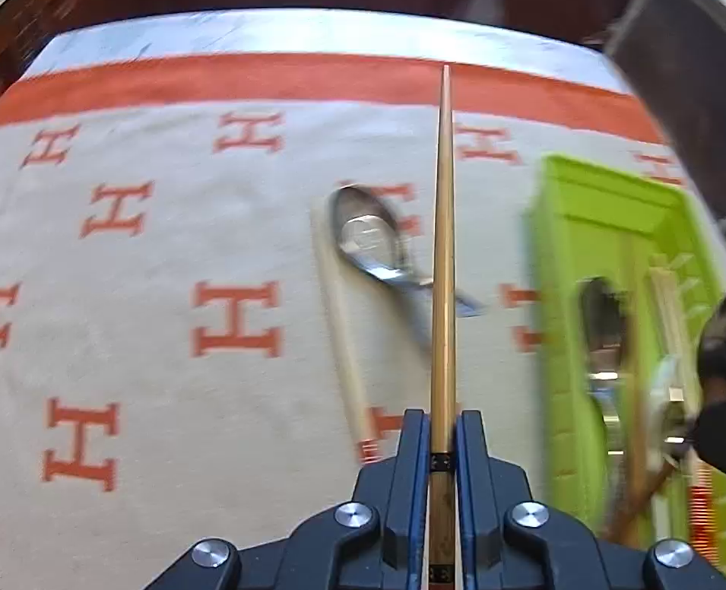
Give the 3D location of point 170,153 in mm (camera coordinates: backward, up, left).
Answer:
(-300, 97, 138)

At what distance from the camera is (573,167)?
0.882 ft

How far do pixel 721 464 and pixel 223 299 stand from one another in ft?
0.767

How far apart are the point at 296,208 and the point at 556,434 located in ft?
0.642

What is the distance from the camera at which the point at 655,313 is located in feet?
0.857

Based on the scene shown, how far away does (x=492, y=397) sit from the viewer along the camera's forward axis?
0.752ft

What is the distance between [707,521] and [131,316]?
33.8 centimetres

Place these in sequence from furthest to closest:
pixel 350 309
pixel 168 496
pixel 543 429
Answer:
pixel 350 309 → pixel 543 429 → pixel 168 496

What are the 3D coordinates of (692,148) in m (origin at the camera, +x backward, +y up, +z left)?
(-0.662, 0.272, -0.585)

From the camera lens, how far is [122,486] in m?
0.191

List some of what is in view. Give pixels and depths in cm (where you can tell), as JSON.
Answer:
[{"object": "brown chopstick", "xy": [443, 245]}, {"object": "green tray", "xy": [563, 351], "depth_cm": 20.9}, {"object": "pale chopstick", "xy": [343, 336], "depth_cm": 24.1}, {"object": "polished metal spoon", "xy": [373, 245], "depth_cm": 26.7}, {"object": "cloth", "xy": [153, 290], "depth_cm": 24.6}]

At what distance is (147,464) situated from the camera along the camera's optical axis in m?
0.198

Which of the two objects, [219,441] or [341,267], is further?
[341,267]

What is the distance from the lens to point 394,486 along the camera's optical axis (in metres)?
0.088

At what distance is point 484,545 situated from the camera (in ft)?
0.223

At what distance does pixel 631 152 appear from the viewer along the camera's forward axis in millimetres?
353

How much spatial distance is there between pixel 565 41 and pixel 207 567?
1181 millimetres

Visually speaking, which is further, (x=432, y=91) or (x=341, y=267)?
(x=432, y=91)
